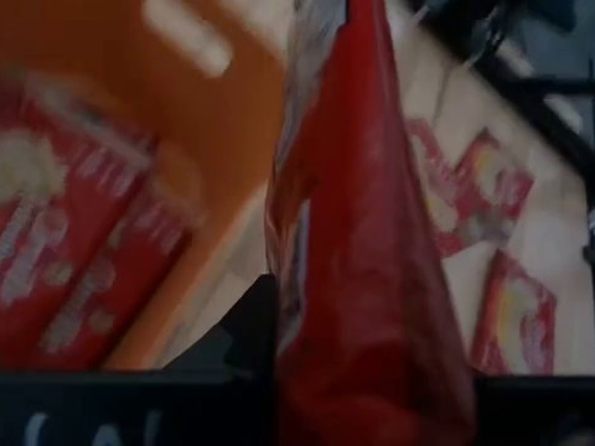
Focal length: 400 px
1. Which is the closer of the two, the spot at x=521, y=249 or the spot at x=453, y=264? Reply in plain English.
In this photo, of the spot at x=521, y=249 and the spot at x=453, y=264, the one closer to the camera is the spot at x=453, y=264.
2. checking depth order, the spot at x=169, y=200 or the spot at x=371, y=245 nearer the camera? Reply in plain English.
In the depth comparison of the spot at x=169, y=200 and the spot at x=371, y=245, the closer one is the spot at x=371, y=245.
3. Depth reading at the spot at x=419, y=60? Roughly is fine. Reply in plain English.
The range from the camera to the spot at x=419, y=60 is 58 cm.
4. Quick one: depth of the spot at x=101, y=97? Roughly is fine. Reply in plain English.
The spot at x=101, y=97 is at a depth of 27 cm.
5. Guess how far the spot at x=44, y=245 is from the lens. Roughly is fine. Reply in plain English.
Along the camera's viewing axis, the spot at x=44, y=245 is 19 cm out.
